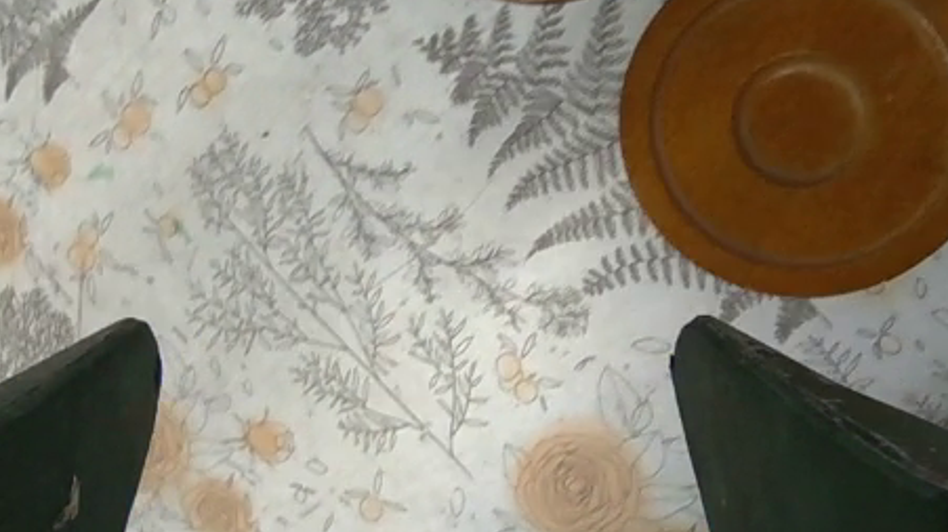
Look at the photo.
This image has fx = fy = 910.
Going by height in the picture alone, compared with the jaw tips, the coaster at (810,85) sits higher.
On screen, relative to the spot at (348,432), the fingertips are higher.
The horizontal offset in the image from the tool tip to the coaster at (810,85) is 5 inches to the right.
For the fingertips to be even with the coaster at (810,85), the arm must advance 5 inches.
